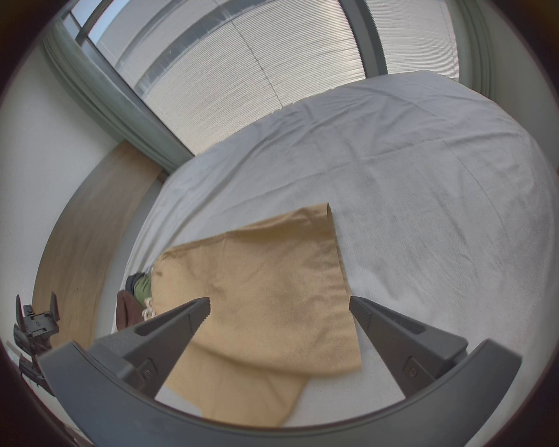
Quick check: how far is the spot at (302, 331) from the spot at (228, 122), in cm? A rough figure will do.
About 113cm
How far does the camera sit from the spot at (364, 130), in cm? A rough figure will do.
About 31cm
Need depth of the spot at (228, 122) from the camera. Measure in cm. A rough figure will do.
About 86cm
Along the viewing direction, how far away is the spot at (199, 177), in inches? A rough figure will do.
About 25in
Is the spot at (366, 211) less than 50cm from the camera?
Yes
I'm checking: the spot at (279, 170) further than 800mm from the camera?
No
